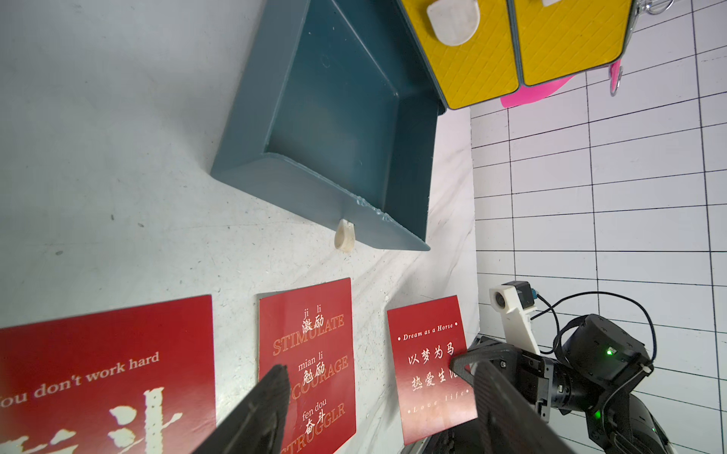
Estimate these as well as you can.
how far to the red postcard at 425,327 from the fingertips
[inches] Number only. 9.4
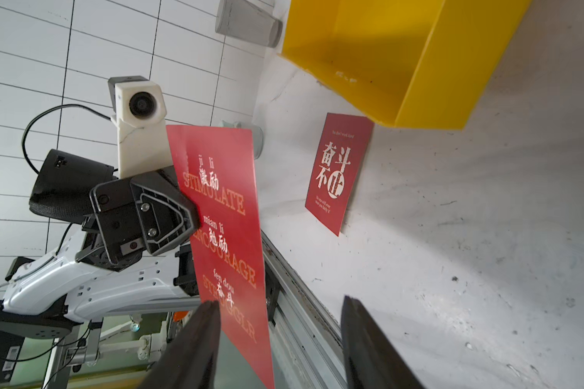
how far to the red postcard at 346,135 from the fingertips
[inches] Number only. 11.1
